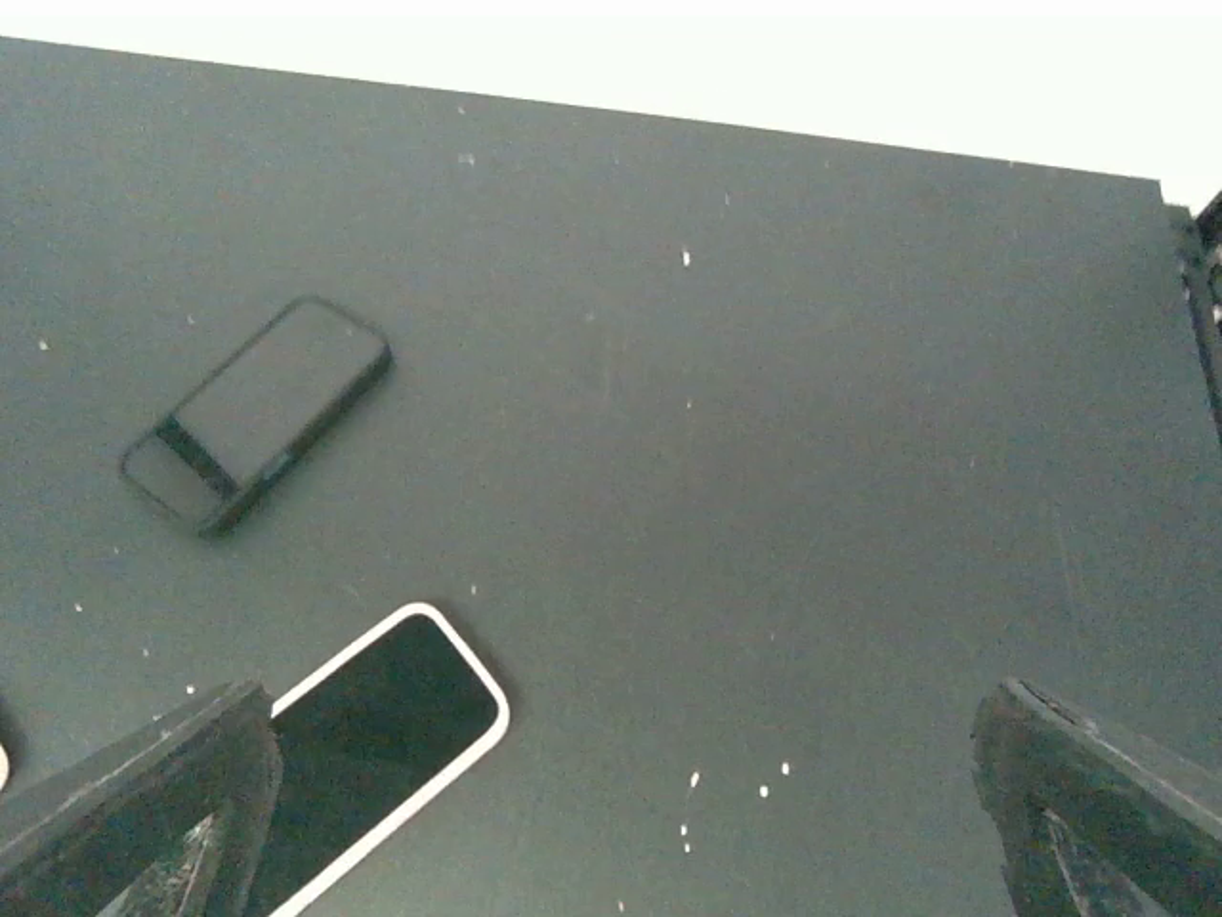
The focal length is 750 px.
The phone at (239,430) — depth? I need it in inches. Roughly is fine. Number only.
16

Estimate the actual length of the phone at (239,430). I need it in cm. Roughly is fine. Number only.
15

